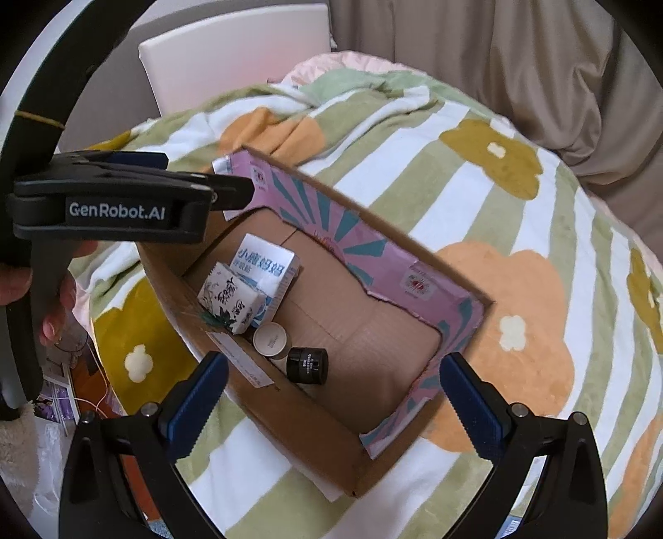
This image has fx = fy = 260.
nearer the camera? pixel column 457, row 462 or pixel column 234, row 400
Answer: Pixel column 234, row 400
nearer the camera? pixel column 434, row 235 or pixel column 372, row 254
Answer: Pixel column 372, row 254
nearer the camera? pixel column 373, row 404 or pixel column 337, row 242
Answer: Pixel column 373, row 404
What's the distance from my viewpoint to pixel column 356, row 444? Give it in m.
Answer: Roughly 0.181 metres
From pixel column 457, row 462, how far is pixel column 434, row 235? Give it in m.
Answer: Roughly 0.280 metres
